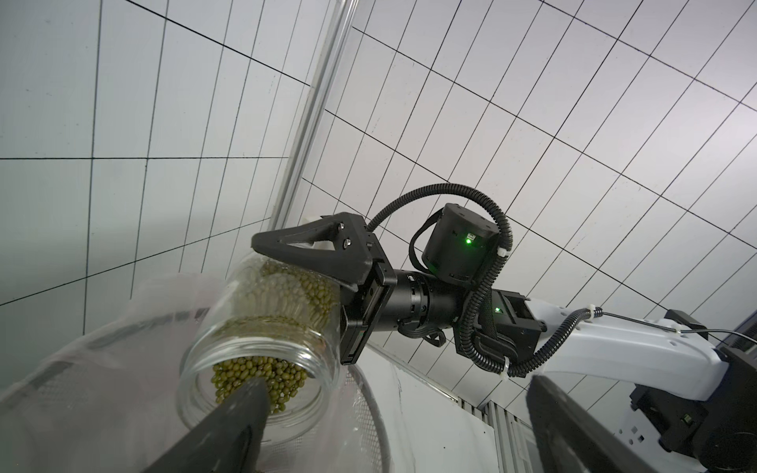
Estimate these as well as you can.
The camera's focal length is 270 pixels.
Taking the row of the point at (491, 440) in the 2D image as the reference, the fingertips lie above it.
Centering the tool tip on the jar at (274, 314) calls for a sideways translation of 7 cm left.
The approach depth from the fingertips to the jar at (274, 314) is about 5 cm.
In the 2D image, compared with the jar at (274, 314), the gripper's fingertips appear lower.
